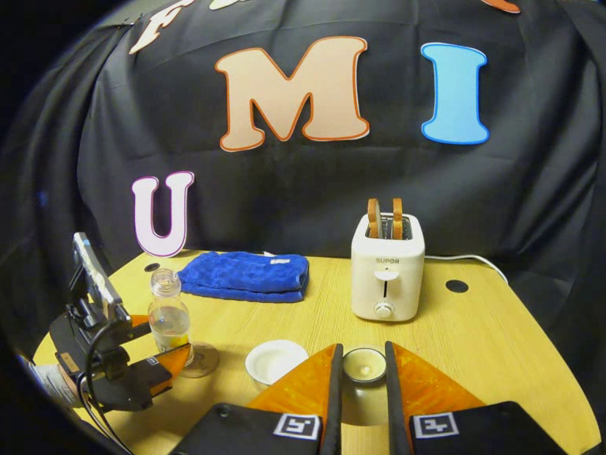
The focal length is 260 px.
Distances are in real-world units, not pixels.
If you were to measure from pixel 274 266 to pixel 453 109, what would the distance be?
0.614 metres

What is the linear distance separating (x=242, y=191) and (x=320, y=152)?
26.7cm

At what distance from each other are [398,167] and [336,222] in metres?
0.234

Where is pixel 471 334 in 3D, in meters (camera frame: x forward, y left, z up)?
(0.335, -0.282, -0.214)

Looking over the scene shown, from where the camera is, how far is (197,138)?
715 millimetres

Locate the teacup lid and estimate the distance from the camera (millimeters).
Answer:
(364, 365), 120 millimeters

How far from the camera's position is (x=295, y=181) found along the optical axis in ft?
2.229

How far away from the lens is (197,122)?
2.273 feet

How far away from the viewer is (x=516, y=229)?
1.554ft

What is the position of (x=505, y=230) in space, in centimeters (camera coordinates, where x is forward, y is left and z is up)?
(48.9, -49.7, -0.2)

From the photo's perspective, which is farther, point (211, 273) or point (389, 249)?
point (211, 273)

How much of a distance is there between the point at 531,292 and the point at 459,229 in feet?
1.130

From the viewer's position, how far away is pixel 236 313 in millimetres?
506

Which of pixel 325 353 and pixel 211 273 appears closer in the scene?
pixel 325 353

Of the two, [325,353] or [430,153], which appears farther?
[430,153]

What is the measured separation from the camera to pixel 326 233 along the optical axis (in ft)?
2.323

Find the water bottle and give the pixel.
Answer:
[168, 319]

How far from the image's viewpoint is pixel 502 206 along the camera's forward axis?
473 mm

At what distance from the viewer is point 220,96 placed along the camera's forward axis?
63.2cm
